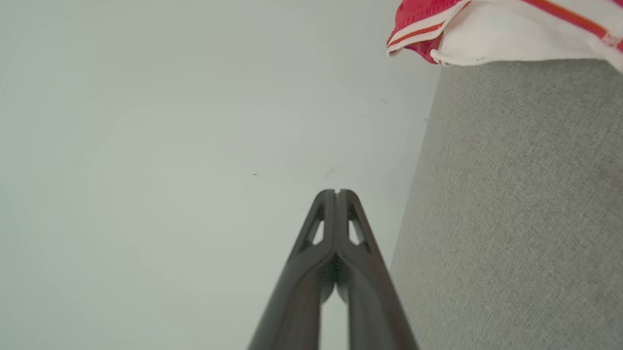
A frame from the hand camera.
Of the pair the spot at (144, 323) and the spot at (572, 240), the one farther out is the spot at (144, 323).
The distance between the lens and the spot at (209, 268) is 489 mm.
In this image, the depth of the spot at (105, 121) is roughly 423 mm.
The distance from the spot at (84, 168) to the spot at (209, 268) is 201 mm.
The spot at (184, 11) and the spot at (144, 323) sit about 432 mm from each other.
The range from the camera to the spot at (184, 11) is 376 mm.
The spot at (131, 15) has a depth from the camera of 380 mm.
